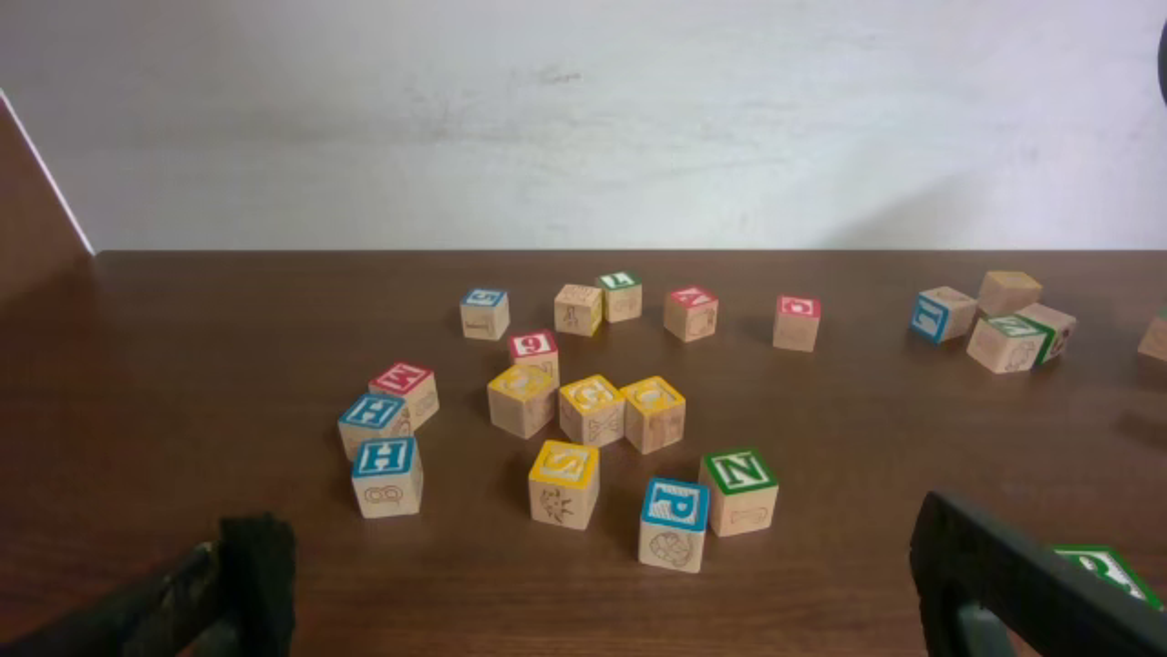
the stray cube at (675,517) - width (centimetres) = 2.8
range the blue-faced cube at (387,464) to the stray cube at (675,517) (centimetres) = 14.9
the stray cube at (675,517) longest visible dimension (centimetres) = 4.1
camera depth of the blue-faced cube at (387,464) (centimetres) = 30.7
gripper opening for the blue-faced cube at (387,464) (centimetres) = 3.4
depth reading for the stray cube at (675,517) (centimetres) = 27.7
